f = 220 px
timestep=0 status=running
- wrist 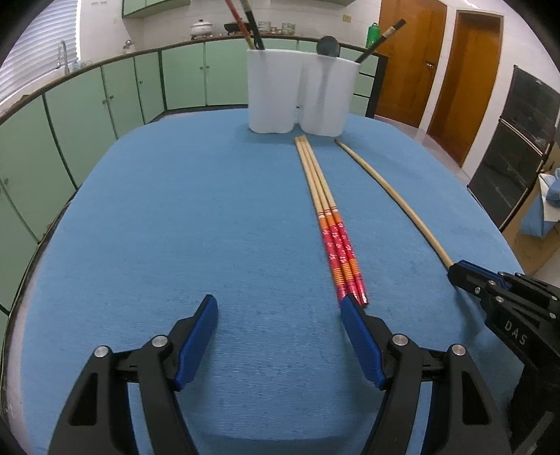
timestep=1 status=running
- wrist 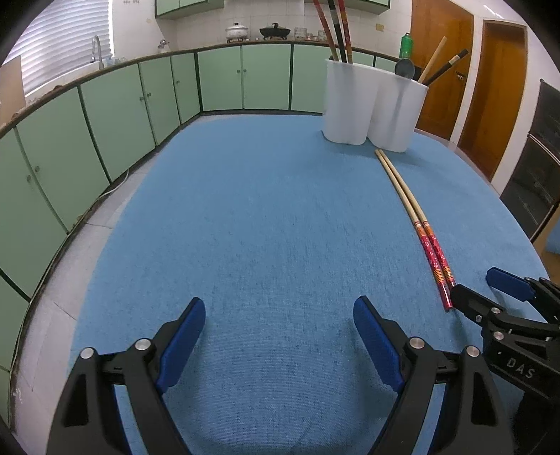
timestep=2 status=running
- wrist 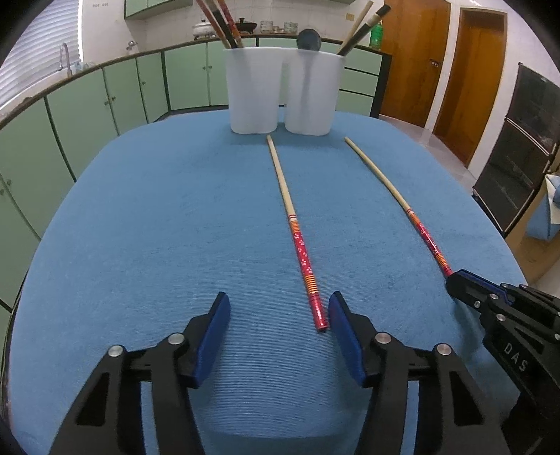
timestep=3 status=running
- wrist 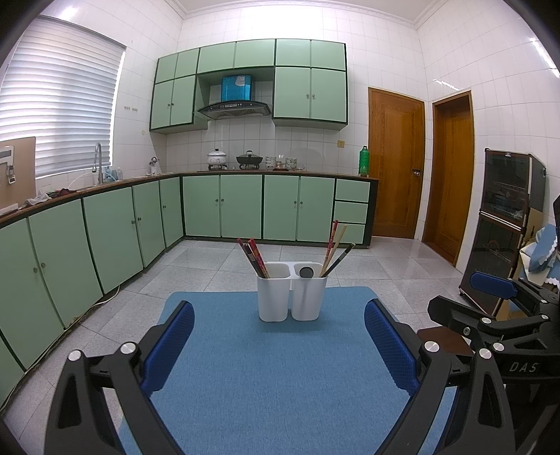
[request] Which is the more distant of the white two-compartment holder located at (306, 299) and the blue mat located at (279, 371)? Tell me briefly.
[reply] Farther: the white two-compartment holder
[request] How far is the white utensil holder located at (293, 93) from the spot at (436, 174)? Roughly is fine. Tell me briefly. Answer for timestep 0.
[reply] About 253 millimeters, straight-line.
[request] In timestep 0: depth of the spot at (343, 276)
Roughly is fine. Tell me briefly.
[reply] Maybe 140 millimeters.
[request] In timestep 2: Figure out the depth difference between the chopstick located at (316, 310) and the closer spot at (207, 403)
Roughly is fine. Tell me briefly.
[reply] Around 38 millimeters, I think.
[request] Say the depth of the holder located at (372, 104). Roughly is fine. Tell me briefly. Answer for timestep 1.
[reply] 247 millimeters, roughly.
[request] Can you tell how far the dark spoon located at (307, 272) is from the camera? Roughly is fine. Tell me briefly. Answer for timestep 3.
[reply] Depth: 429 millimeters.
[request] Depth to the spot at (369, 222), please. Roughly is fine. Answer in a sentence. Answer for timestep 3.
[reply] The camera is 2197 millimeters from the spot at (369, 222).
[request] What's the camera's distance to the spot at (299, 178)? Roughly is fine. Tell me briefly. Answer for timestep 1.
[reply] Depth: 224 millimeters.
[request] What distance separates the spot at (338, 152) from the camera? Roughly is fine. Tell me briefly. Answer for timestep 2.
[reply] About 257 millimeters.
